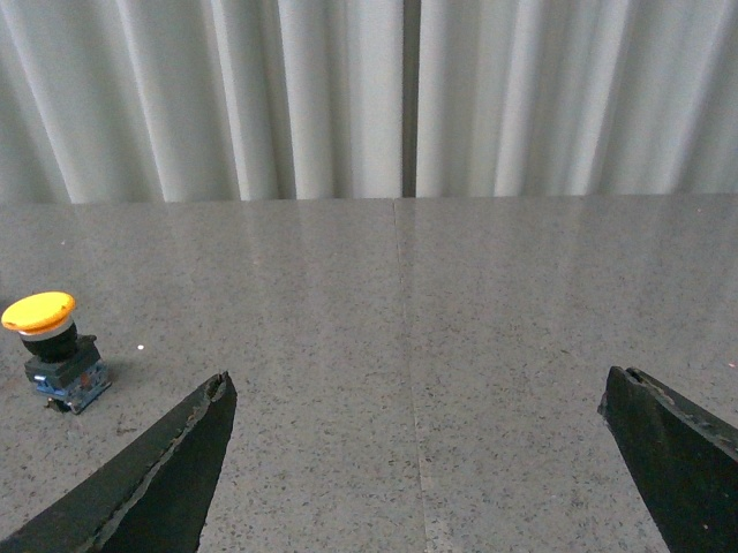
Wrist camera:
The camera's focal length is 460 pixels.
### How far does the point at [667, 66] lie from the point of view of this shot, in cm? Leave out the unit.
61.4

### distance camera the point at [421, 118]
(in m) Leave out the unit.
0.626

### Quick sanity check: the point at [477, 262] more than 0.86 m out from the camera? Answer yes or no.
no

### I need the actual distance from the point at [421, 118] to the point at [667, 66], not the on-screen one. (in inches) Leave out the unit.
13.3

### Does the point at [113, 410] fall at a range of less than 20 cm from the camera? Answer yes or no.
no

